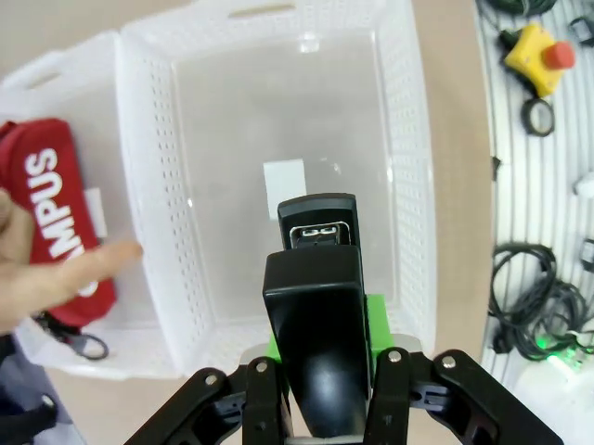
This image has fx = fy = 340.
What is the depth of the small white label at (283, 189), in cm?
31.3
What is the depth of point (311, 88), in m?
0.276
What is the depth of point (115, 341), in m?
0.304
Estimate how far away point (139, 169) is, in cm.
23.1
